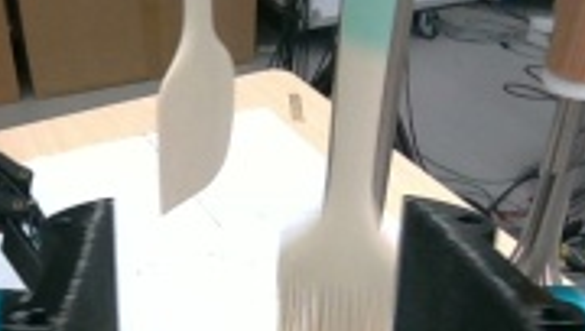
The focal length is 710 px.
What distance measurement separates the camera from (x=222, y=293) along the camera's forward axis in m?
0.503

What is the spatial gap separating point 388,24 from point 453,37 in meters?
2.685

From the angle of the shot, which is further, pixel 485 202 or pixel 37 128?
pixel 485 202

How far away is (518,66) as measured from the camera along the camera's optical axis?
2.573 metres

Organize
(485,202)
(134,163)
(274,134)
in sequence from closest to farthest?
1. (134,163)
2. (274,134)
3. (485,202)

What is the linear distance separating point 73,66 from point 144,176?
1.635 m

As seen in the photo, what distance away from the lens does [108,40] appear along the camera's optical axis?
84.69 inches

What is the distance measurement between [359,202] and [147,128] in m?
0.530

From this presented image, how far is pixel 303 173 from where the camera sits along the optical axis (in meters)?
0.643

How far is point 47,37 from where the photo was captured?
2053 mm

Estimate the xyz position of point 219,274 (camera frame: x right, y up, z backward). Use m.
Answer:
(-0.055, -0.081, -0.519)

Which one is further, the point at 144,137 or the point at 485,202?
the point at 485,202

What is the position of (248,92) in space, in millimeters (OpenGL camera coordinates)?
(-52, 81, -811)

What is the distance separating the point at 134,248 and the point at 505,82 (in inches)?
82.70

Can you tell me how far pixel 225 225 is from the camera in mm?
571

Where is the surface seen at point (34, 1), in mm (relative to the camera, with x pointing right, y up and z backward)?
(-740, 471, -1981)

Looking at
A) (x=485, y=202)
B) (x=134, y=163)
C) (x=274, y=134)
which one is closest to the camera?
(x=134, y=163)

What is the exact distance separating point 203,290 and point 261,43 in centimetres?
214.5

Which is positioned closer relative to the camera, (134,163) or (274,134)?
(134,163)

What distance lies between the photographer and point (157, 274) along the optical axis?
1.689ft

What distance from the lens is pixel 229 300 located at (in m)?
0.497

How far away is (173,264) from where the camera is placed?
1.724 feet

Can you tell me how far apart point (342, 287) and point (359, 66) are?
7.6 cm
